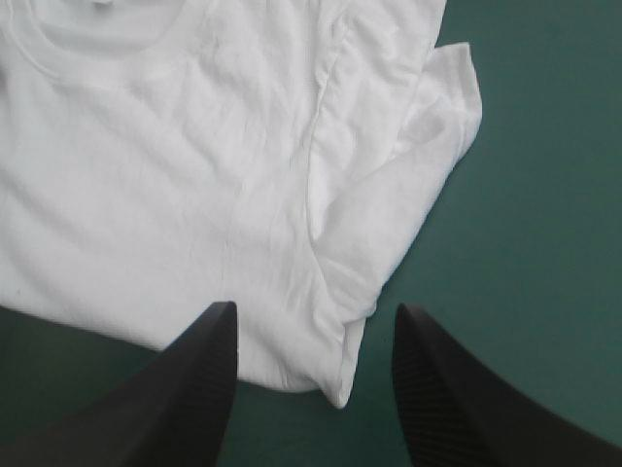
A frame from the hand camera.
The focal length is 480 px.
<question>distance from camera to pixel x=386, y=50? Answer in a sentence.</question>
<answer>From where the picture was taken, pixel x=386, y=50 is about 0.333 m away.</answer>
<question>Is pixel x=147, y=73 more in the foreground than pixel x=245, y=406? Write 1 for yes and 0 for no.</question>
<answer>0</answer>
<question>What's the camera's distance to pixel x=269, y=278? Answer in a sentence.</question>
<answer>The depth of pixel x=269, y=278 is 0.291 m.</answer>
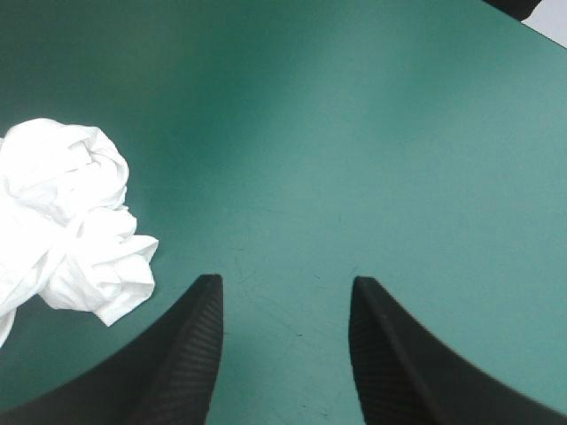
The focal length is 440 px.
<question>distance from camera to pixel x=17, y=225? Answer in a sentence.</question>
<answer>From where the picture was taken, pixel x=17, y=225 is about 0.383 m away.</answer>
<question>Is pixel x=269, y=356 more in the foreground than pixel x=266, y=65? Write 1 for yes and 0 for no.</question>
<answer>1</answer>
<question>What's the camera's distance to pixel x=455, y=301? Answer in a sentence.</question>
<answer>The depth of pixel x=455, y=301 is 0.435 m.</answer>
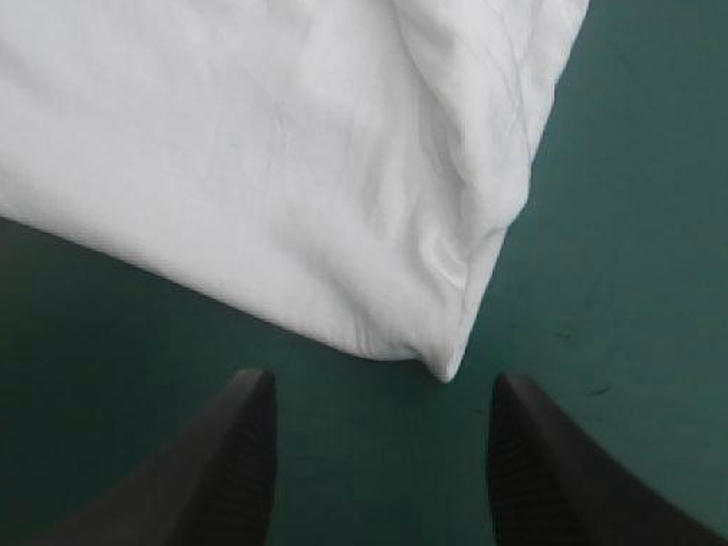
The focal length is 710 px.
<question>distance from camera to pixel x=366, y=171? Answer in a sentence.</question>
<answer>From where the picture was taken, pixel x=366, y=171 is about 0.262 m away.</answer>
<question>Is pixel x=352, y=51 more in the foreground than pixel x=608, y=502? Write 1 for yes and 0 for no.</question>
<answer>0</answer>
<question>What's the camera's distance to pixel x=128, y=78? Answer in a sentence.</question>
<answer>The depth of pixel x=128, y=78 is 0.274 m.</answer>
